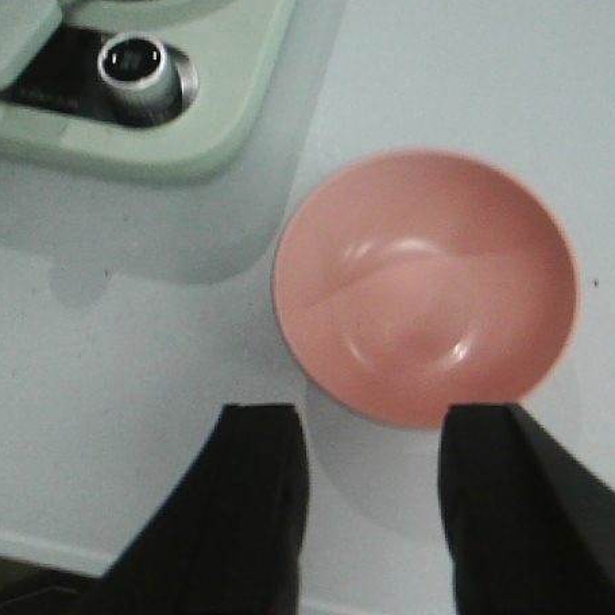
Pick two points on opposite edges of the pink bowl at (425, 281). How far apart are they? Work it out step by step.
Real size ≈ 13.7 cm
Opposite edges: (281, 330), (566, 240)
Size in pixels = √((566 - 281)² + (330 - 240)²) = 299 px
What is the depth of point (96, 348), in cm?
33.8
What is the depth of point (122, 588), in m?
0.071
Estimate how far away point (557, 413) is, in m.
0.330
